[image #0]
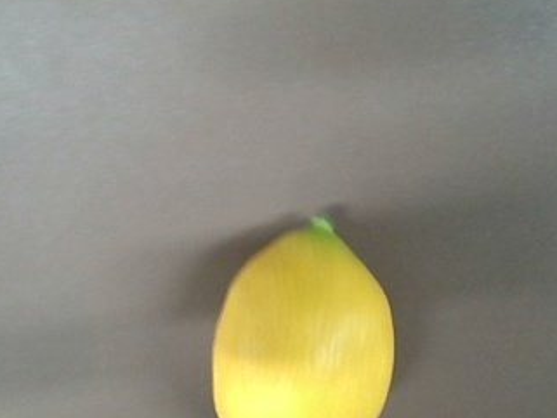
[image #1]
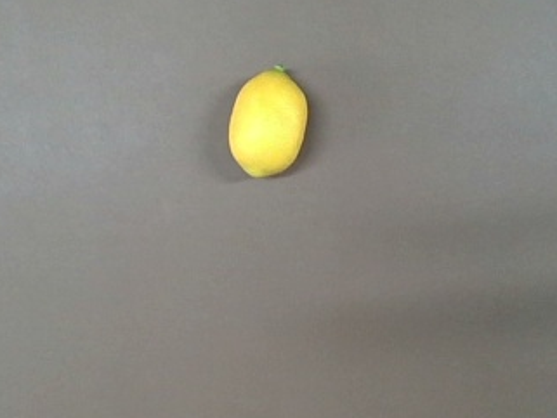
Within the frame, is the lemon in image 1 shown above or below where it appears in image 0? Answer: above
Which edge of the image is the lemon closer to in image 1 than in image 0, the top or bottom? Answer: top
